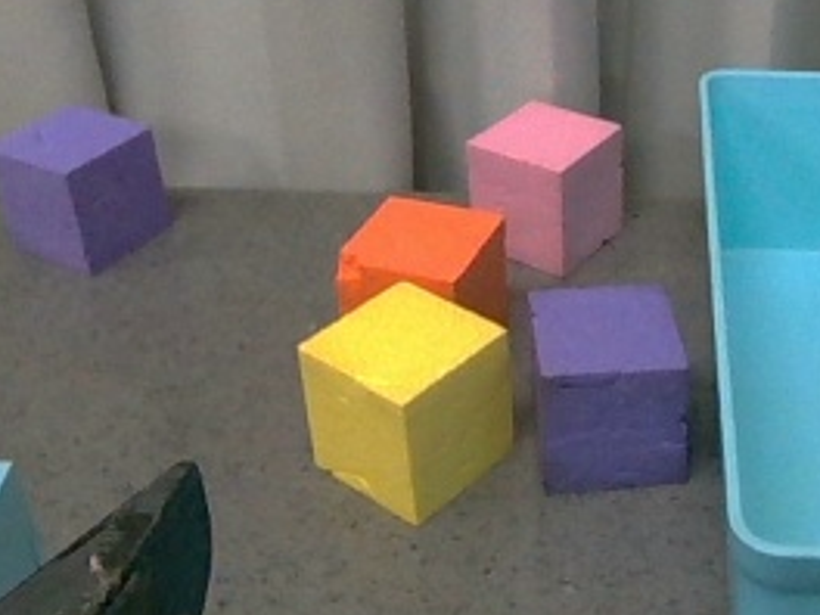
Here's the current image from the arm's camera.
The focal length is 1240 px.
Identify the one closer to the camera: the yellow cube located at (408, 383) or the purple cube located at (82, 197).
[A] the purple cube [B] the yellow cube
B
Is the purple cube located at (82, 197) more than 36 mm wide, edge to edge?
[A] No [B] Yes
B
